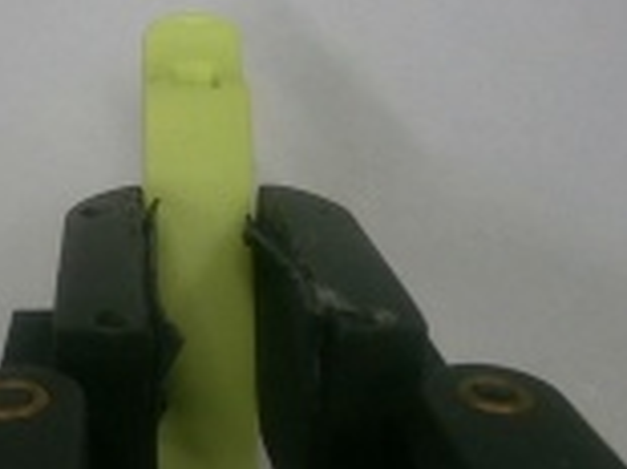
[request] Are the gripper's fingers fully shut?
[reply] No, they are held apart with something between them.
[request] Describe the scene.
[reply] A long, narrow yellow-green plastic-looking object sits between two dark gripper fingers. The fingers look worn, with frayed inner edges, and brass-coloured rings show near the bottom corners. The background is a plain pale grey surface.
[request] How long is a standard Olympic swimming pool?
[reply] 50 metres
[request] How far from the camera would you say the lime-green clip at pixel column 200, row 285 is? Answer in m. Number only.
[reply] 0.093
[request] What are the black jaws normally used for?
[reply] They are used to grasp and hold objects.
